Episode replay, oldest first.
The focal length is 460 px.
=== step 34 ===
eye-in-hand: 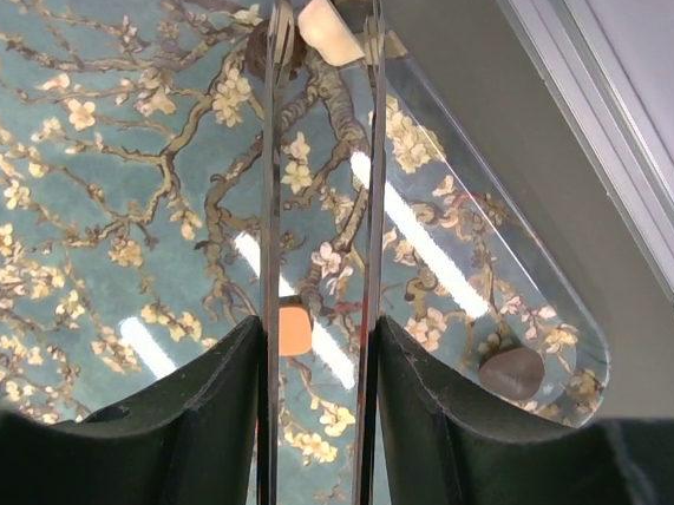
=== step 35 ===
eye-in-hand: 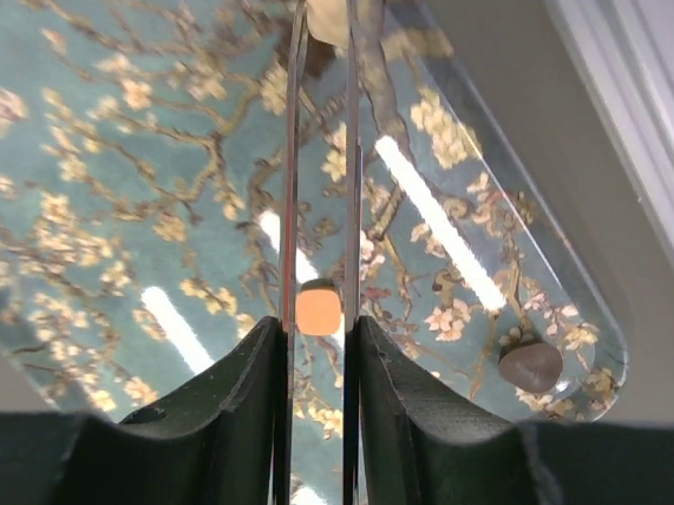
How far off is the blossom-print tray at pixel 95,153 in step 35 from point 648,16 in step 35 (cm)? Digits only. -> 29.7
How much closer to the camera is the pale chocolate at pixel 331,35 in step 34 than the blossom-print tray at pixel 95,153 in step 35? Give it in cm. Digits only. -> 4.2
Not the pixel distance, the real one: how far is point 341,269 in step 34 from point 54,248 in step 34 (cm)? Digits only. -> 15.7
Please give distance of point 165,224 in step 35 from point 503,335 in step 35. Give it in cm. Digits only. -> 20.5
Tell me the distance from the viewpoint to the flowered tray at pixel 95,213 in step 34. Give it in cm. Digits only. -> 24.4
